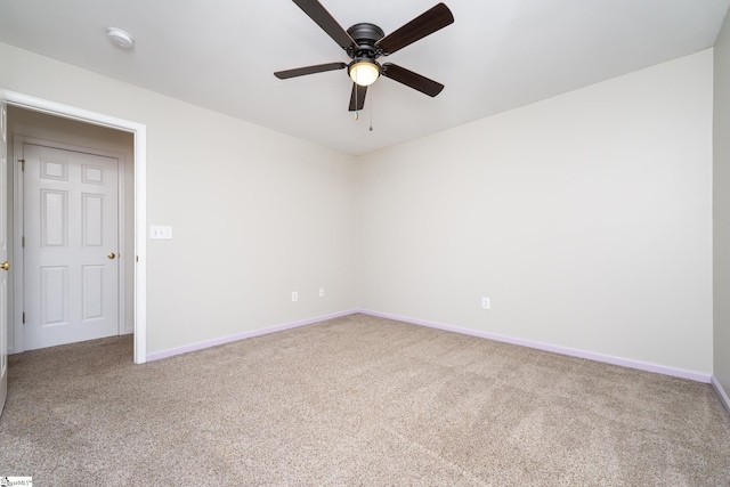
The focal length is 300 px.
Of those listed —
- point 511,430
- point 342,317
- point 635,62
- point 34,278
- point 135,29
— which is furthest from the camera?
point 342,317

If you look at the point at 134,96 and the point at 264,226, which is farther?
the point at 264,226

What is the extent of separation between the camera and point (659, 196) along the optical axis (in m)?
2.34

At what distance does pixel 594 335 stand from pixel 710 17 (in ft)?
7.60

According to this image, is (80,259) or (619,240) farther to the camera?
(80,259)

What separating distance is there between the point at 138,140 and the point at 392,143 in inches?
110

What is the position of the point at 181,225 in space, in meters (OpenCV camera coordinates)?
(-1.74, -0.17, 2.87)

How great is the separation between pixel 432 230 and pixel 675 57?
7.97ft

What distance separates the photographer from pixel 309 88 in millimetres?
2621

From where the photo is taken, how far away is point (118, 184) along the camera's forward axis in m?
3.42

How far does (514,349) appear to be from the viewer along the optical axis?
2898mm

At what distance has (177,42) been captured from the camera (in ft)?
6.80

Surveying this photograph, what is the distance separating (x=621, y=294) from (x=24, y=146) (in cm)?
550

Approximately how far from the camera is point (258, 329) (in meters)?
3.42

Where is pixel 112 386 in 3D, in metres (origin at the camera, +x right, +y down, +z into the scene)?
(-1.78, 1.01, 2.13)

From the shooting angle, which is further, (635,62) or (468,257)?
(468,257)

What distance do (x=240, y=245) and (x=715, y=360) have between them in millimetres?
4052

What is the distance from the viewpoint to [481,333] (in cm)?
329

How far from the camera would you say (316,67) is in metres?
1.86

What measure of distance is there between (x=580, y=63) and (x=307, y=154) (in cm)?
293

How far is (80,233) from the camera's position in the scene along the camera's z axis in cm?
318

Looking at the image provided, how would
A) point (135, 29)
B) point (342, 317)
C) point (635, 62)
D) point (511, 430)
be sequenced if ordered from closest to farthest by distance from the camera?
point (511, 430)
point (135, 29)
point (635, 62)
point (342, 317)

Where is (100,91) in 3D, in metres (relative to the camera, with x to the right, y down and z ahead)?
(-2.15, -1.24, 2.46)
